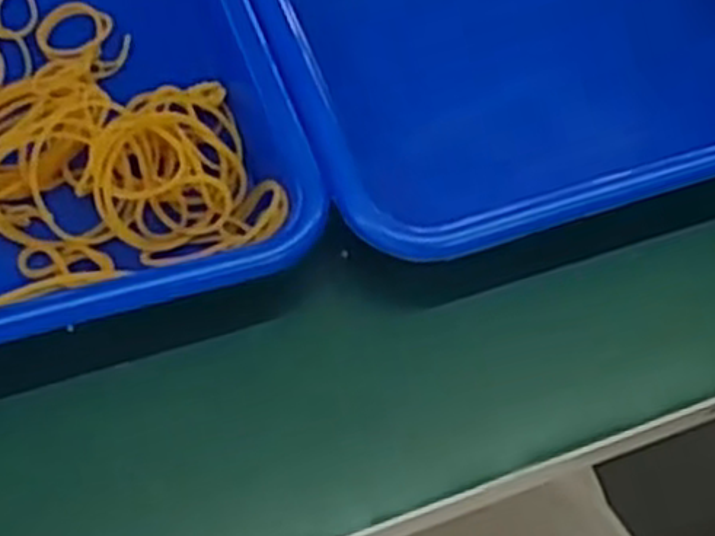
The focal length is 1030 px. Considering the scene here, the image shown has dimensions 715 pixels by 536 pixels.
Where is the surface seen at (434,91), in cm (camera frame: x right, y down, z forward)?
(3.2, -7.2, 41.4)

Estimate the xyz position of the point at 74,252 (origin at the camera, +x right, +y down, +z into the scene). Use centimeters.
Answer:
(-9.6, -0.6, 34.8)

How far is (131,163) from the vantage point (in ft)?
1.17

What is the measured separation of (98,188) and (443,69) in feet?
0.51

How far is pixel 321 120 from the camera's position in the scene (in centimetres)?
36.5

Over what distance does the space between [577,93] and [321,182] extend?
135mm

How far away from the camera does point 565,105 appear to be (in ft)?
1.37

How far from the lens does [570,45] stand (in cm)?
43.4

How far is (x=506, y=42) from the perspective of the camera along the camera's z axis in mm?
433

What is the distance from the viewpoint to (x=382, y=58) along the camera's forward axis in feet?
1.37

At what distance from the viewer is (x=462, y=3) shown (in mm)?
440

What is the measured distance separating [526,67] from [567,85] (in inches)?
0.74

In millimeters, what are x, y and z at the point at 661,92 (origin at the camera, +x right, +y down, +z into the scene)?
(126, -73, 419)

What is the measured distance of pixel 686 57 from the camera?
1.395 ft

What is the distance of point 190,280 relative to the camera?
343mm

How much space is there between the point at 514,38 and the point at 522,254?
10.8cm
